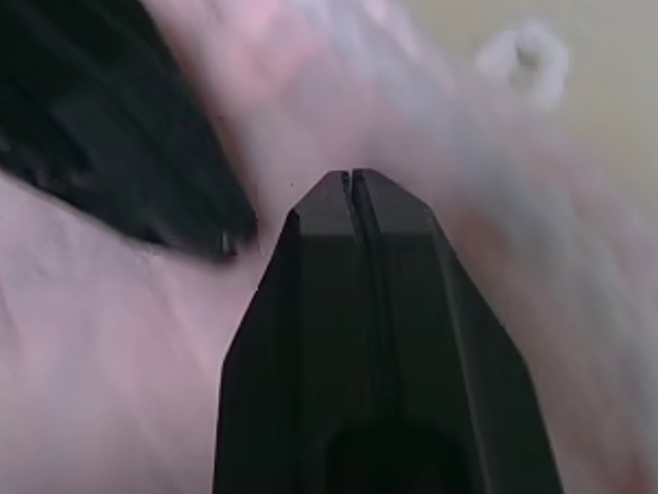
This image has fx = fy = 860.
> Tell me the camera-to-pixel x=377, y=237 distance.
10.5 cm
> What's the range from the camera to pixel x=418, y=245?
10.4 cm
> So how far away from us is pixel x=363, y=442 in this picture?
8.1 cm
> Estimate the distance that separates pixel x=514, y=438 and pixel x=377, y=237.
3.2 cm
